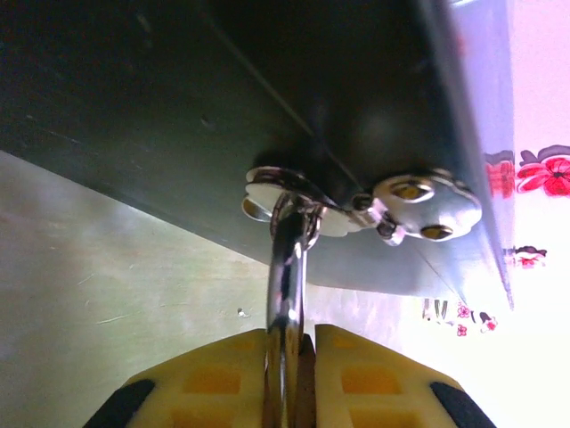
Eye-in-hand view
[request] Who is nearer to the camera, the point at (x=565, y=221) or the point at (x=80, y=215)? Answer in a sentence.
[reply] Out of the point at (x=565, y=221) and the point at (x=80, y=215), closest to the camera is the point at (x=80, y=215).
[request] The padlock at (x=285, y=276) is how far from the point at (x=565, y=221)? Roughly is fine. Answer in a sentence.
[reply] The direct distance between the point at (x=565, y=221) and the padlock at (x=285, y=276) works out to 0.64 meters.
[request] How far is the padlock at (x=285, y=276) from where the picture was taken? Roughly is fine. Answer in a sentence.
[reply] Seen from the camera, the padlock at (x=285, y=276) lies at a depth of 0.07 meters.
